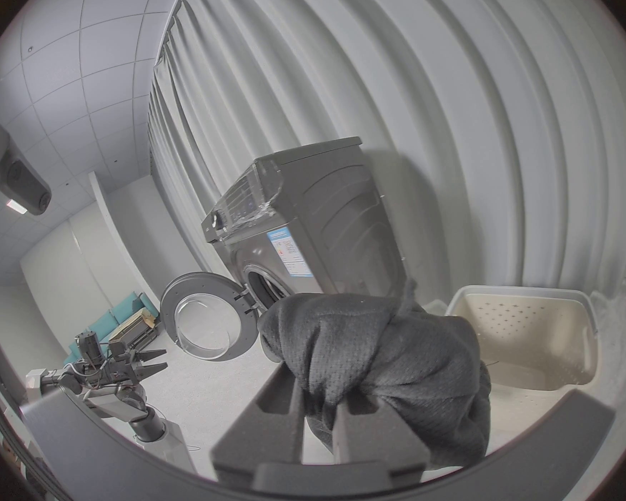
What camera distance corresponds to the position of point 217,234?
1.918 feet

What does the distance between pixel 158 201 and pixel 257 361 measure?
13.737 feet

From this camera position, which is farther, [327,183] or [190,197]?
[190,197]

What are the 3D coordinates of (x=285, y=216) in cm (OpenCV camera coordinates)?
(-4.9, -6.1, 32.4)

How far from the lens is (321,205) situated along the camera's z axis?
0.385 m

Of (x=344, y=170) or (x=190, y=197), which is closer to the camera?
(x=344, y=170)

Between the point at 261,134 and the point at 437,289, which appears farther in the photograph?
the point at 261,134

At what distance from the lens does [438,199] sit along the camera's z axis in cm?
54.1

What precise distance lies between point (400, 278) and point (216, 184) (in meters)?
1.524

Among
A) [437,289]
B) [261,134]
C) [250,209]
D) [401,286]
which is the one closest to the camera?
[250,209]

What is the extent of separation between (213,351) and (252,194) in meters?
0.799

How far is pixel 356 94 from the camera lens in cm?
53.8

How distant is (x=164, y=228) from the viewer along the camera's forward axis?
331.1 centimetres

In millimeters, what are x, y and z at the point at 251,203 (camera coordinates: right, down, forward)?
(-119, -90, 342)

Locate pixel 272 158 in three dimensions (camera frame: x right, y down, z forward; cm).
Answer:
(-7.3, -16.6, 31.0)

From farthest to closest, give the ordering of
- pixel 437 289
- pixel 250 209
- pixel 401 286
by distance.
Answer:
pixel 437 289 > pixel 401 286 > pixel 250 209

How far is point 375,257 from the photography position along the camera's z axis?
512 millimetres

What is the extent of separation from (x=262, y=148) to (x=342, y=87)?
0.594 m

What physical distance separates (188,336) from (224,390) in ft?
1.607

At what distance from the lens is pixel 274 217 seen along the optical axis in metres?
0.335

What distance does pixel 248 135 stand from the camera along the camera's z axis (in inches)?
37.21

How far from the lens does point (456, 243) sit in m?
0.589

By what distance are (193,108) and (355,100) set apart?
1339mm
